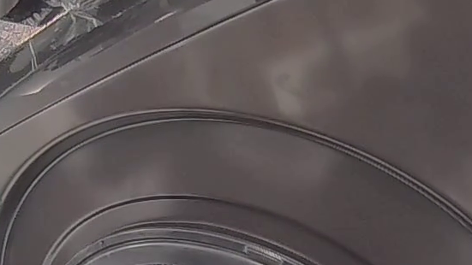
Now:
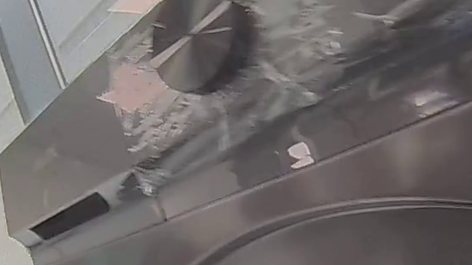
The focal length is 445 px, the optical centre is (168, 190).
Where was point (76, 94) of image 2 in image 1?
out of view
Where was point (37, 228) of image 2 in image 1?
out of view
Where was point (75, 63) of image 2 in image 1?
out of view
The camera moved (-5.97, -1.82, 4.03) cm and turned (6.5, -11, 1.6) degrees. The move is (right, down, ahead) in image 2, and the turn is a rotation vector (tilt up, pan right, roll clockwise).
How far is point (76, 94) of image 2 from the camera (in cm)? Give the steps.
Match in image 1: out of view, so can't triangulate
Depth by eye ≈ 31.6 cm
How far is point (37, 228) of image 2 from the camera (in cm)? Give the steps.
Match in image 1: out of view, so can't triangulate
Depth by eye ≈ 38.3 cm
